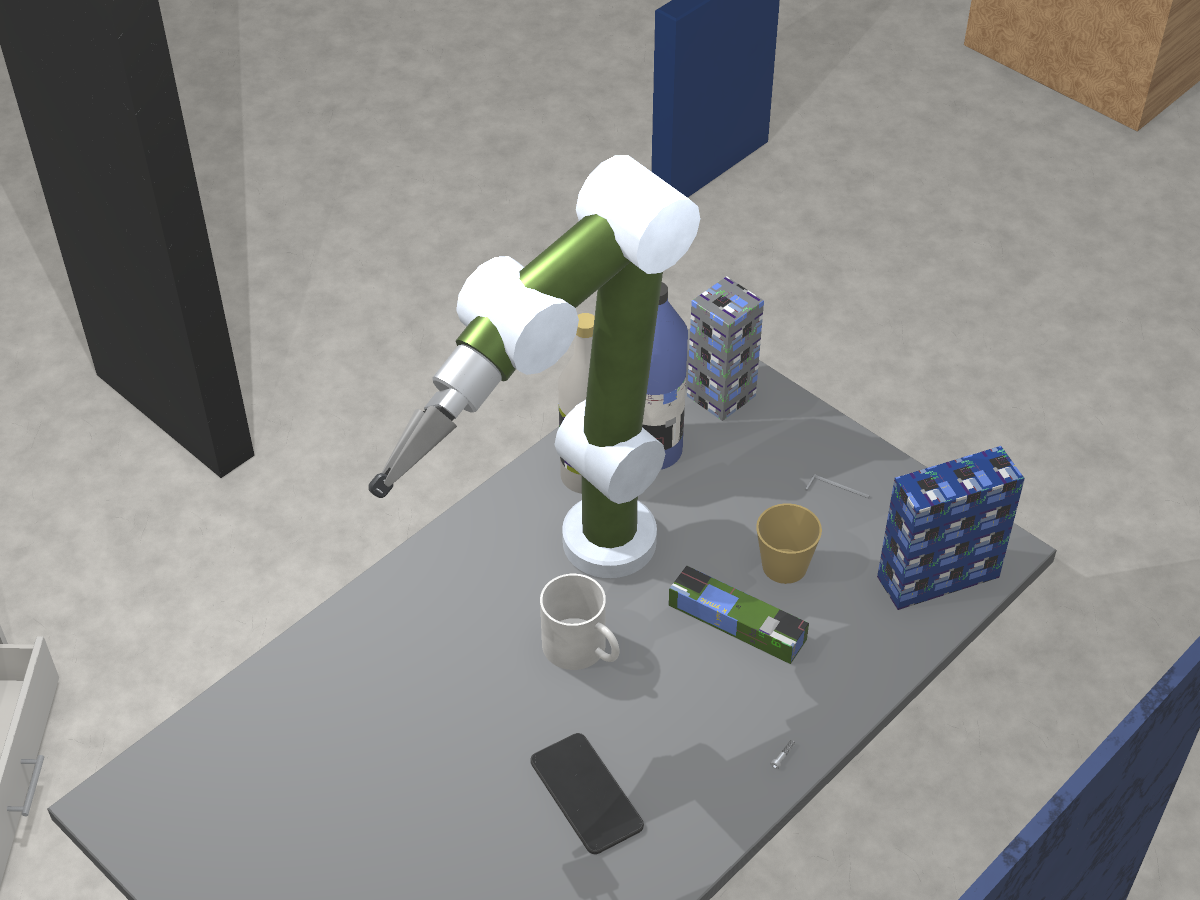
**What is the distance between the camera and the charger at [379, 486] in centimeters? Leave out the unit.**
208

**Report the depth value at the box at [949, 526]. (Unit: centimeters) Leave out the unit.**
233

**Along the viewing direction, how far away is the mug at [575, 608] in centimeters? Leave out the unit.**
240

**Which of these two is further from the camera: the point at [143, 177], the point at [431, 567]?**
point at [143, 177]

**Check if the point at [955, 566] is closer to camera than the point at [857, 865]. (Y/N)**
Y

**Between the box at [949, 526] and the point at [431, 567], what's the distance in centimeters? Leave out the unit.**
70

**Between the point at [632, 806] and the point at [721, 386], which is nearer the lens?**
point at [632, 806]

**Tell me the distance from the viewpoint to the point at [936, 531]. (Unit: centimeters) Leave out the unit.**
233

